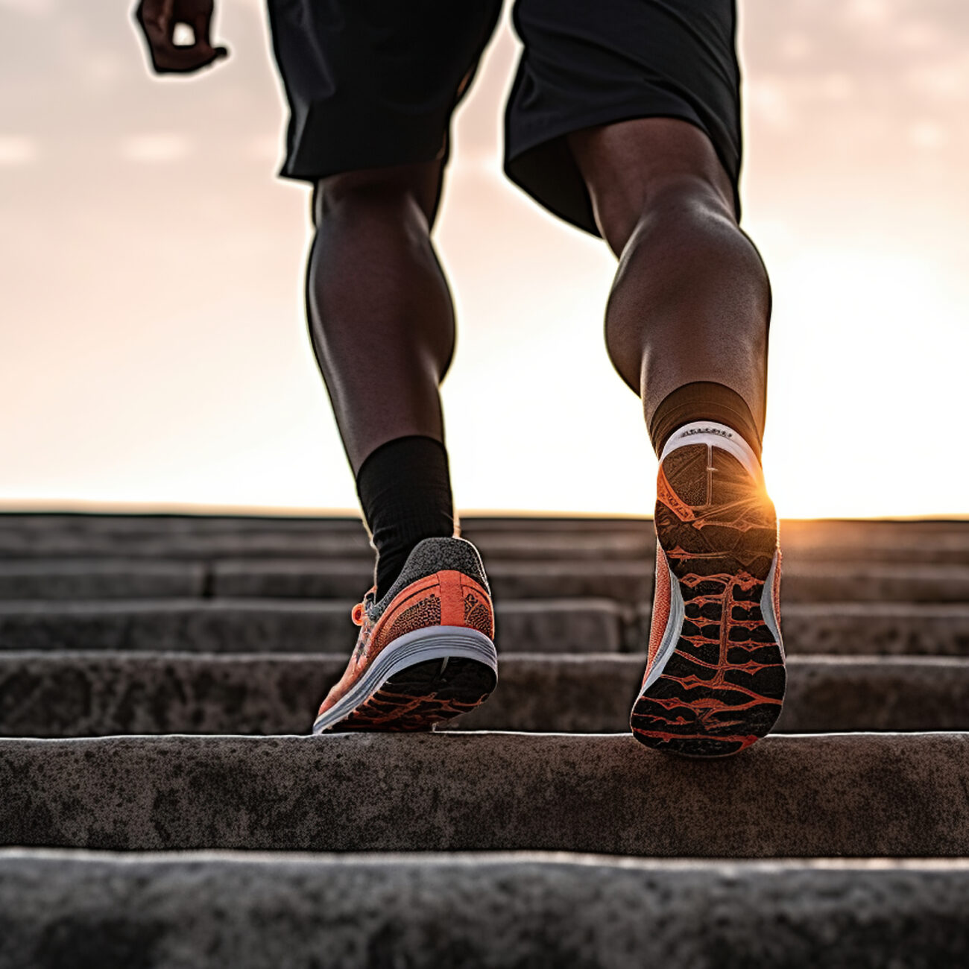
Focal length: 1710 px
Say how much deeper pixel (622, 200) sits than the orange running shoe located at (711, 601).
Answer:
0.26m.
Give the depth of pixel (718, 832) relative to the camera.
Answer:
1.45m.
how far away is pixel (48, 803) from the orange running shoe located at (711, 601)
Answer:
0.60m.
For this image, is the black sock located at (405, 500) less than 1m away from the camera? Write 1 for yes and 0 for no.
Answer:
0
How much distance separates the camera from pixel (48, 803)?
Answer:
1.48m.
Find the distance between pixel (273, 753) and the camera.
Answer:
1.49m.
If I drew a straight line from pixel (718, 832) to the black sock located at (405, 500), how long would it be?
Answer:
0.44m.
